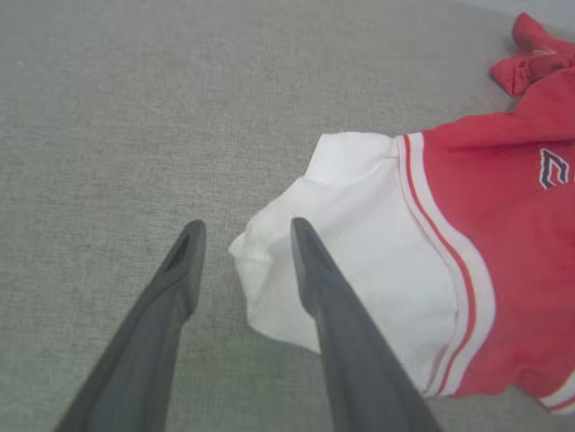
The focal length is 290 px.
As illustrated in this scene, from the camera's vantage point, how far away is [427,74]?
0.25m

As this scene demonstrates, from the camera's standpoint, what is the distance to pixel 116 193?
158 mm

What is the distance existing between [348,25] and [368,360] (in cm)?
29.5

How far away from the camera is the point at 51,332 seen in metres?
0.13

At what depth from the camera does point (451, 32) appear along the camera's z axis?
301mm

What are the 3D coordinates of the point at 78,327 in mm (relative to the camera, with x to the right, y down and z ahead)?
(-102, 55, 134)

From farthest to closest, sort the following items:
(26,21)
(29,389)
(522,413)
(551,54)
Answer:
(551,54)
(26,21)
(522,413)
(29,389)

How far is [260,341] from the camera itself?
149mm

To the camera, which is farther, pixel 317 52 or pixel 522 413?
pixel 317 52

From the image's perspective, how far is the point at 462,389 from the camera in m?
0.16

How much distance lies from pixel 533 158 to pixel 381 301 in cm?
17.3

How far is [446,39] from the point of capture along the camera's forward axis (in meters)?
0.29

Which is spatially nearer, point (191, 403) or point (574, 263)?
point (191, 403)

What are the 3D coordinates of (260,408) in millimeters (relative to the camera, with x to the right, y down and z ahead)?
(-13, 92, 141)

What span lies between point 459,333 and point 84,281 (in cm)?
18.8

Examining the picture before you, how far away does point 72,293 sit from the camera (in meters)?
0.14

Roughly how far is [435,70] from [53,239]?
0.31 m

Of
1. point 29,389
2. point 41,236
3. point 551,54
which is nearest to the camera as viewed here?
point 29,389

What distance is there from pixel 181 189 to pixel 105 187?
0.04m

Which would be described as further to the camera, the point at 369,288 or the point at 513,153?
the point at 513,153

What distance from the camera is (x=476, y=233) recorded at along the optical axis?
171 mm

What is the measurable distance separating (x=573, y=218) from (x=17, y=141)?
0.34 metres

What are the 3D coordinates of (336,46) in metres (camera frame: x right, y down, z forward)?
(0.041, -0.144, 0.249)
